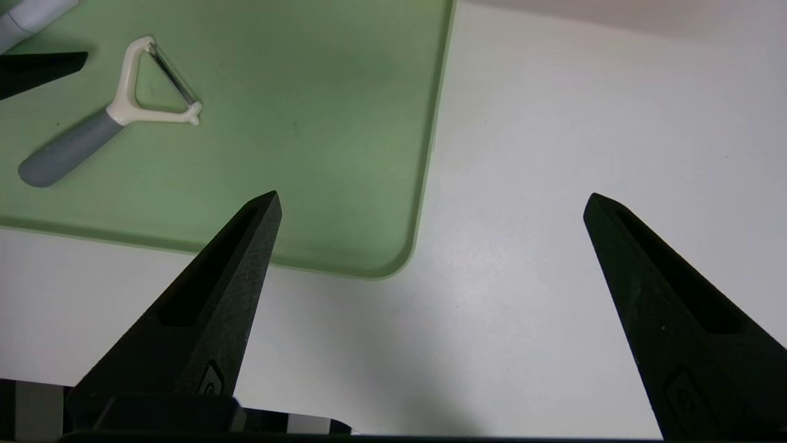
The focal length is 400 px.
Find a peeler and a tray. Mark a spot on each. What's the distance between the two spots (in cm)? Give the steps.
Peeler: at (58, 157), depth ≈ 29.6 cm
Tray: at (312, 72), depth ≈ 30.9 cm
Gap in the image plane ≈ 20.0 cm
Depth gap = 30.9 − 29.6 = 1.3 cm
Total distance = √(gap in the image plane² + depth gap²) = √(20.0² + 1.3²) = 20.0 cm
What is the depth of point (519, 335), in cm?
35.6
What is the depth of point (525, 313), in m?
0.352
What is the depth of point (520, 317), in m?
0.353
